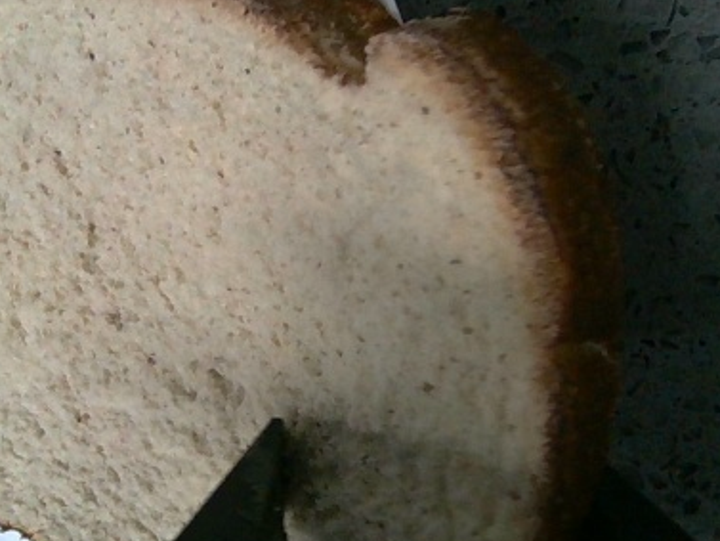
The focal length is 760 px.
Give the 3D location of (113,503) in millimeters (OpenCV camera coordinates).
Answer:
(-41, 38, 124)

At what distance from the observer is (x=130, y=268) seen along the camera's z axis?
0.114 metres

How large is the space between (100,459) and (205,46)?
0.230 feet

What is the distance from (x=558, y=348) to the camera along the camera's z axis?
72 mm

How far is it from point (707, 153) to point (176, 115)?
7.1 cm

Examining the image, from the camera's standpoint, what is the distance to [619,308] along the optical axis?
7.7cm

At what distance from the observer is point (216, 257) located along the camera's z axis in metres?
0.102

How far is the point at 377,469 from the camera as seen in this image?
0.090 meters

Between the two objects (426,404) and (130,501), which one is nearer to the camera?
(426,404)

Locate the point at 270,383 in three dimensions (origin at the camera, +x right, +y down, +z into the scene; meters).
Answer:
(-0.012, 0.015, 0.100)

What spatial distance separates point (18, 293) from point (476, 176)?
9.1 cm

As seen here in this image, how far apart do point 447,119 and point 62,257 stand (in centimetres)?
7.6

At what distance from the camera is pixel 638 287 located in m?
0.108

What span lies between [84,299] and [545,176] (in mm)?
80

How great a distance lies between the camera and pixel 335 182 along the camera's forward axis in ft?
0.284

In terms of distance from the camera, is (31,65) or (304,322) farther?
(31,65)

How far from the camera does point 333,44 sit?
0.084m

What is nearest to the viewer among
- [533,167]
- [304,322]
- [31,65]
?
[533,167]

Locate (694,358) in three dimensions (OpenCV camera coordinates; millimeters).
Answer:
(46, 12, 107)

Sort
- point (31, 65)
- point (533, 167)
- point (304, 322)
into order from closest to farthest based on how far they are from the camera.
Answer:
1. point (533, 167)
2. point (304, 322)
3. point (31, 65)

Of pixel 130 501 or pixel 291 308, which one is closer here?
pixel 291 308

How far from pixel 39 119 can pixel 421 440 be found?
81mm

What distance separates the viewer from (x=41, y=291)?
0.127 metres
